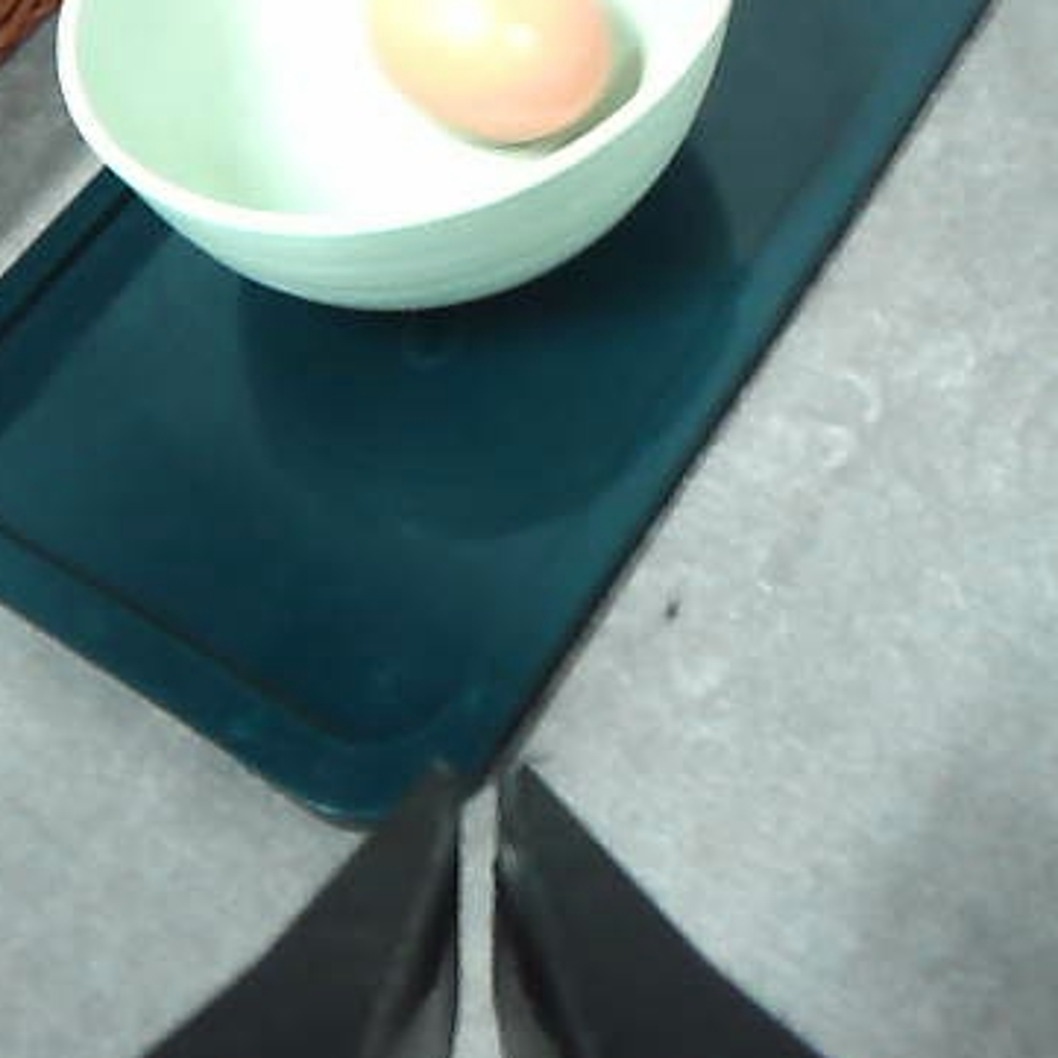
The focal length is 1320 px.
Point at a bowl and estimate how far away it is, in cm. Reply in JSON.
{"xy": [218, 68], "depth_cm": 29.0}
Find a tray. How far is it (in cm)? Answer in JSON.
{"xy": [335, 534], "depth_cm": 26.2}
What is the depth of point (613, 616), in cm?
24.8
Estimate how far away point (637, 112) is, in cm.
22.5
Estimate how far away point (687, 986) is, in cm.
8.4
